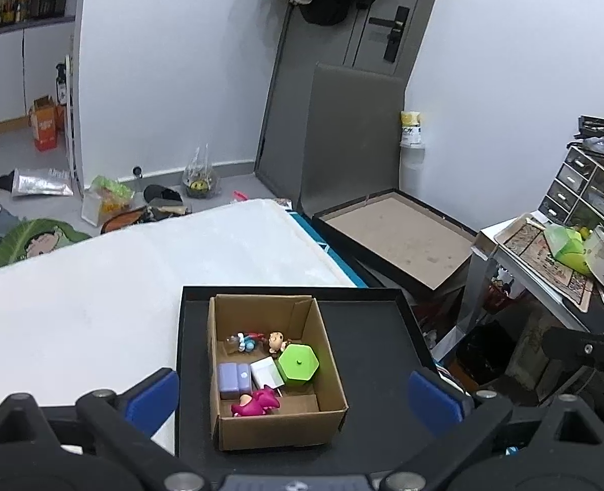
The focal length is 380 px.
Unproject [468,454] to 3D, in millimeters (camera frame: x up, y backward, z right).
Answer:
(-41, -62, 34)

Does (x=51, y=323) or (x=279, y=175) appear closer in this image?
(x=51, y=323)

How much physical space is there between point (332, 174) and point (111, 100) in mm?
1024

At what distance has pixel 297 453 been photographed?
45.6cm

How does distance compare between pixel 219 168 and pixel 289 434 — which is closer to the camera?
pixel 289 434

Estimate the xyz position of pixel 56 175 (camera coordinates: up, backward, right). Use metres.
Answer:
(0.372, -1.560, -1.194)

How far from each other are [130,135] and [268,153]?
70.7cm

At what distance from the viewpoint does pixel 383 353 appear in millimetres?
628

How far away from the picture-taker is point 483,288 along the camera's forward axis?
0.727 m

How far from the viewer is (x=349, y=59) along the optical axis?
4.402 feet

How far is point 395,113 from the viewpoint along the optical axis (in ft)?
3.736

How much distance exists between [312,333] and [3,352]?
51.4 cm

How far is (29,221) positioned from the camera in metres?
1.355

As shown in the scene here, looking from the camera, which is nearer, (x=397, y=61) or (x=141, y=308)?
(x=141, y=308)

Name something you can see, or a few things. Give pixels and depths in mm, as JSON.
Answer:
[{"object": "lilac block", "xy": [233, 380], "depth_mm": 480}, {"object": "cardboard box", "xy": [274, 370], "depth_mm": 524}, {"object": "shallow black tray", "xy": [375, 350], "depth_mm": 634}]

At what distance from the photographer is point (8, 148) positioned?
181.3 cm

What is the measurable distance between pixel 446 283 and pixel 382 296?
0.631 feet

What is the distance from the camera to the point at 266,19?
1521mm
